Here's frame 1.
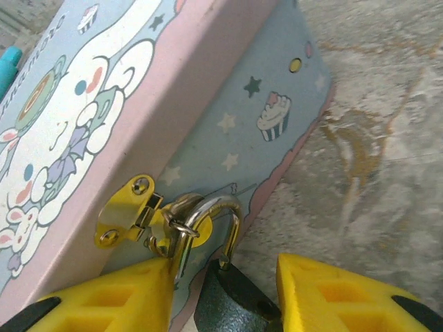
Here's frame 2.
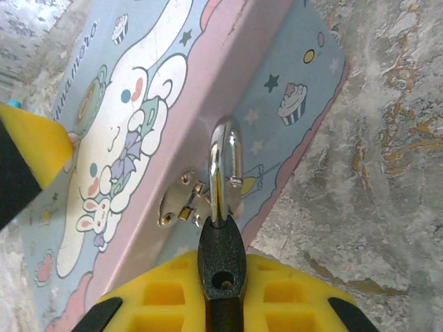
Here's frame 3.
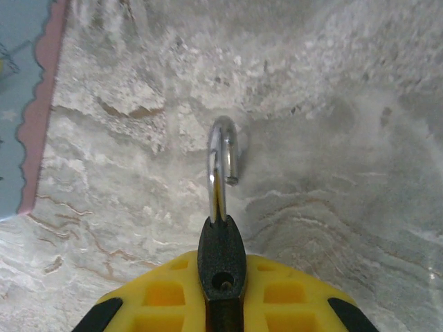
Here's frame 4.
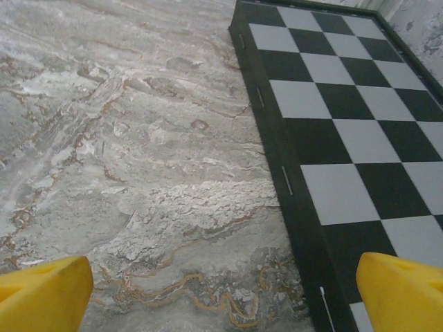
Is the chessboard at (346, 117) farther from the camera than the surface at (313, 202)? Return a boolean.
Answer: true
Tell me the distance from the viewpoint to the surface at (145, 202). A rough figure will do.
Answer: Close to 178mm.
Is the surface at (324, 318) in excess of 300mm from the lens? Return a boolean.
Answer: false
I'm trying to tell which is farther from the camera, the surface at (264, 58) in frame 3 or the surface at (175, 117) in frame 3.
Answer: The surface at (175, 117) in frame 3 is the more distant one.
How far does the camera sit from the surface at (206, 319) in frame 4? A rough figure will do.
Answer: Approximately 148mm.
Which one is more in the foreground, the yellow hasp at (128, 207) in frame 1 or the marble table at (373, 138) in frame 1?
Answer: The yellow hasp is nearer.
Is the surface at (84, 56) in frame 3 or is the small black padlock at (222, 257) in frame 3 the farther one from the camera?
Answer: That would be the surface at (84, 56) in frame 3.
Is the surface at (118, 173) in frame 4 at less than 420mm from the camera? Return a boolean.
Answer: true
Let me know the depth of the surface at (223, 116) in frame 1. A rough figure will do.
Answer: It's 82mm away.
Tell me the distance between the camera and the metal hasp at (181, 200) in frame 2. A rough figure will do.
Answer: The camera is 91mm from the metal hasp at (181, 200) in frame 2.
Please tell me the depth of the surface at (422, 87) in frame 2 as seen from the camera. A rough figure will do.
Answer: I'd say 106mm.
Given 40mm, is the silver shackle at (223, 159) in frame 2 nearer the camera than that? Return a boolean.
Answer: false
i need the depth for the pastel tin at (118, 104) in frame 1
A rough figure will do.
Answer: 73mm from the camera.
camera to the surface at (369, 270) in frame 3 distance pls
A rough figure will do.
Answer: Maybe 86mm.
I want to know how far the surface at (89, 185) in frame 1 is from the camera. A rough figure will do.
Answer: The surface at (89, 185) in frame 1 sits about 68mm away.
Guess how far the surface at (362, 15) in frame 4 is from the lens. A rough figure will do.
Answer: 317mm from the camera.
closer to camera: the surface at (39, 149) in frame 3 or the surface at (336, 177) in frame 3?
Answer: The surface at (336, 177) in frame 3 is the nearer one.
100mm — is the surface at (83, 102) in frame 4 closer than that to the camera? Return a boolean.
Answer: false
